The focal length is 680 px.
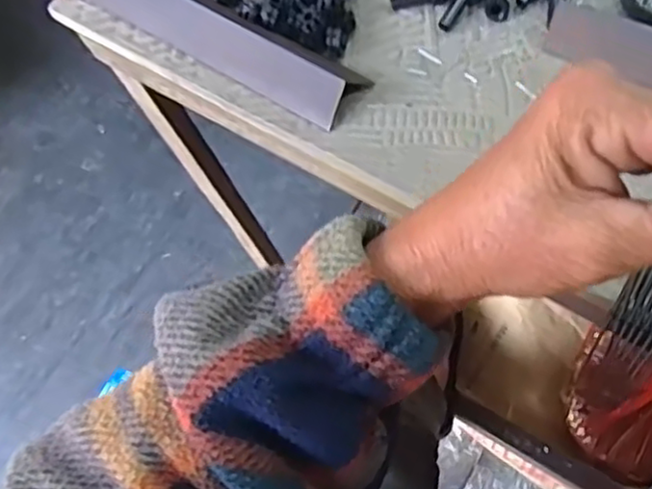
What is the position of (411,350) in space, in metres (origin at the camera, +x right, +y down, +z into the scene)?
(0.029, 0.035, 0.220)

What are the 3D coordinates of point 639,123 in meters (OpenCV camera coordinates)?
(0.083, -0.032, 0.167)

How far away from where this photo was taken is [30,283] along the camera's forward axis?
5.290 ft

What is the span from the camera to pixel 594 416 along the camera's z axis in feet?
3.160

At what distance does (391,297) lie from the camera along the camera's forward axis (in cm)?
21.6

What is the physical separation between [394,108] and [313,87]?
0.055 metres

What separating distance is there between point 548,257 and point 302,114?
0.318 metres

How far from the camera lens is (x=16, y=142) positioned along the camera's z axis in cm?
178.3

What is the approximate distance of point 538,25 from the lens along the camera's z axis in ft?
1.599

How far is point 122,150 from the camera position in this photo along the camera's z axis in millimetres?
1665

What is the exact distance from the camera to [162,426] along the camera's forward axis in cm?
24.6

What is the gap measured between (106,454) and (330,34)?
1.098ft

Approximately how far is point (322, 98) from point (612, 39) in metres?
0.206

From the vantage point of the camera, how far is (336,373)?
22.4 cm

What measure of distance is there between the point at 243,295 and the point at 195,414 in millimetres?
44

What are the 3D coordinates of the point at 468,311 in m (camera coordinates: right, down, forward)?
(0.243, 0.114, 1.110)

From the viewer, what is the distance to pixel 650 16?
46.4 cm
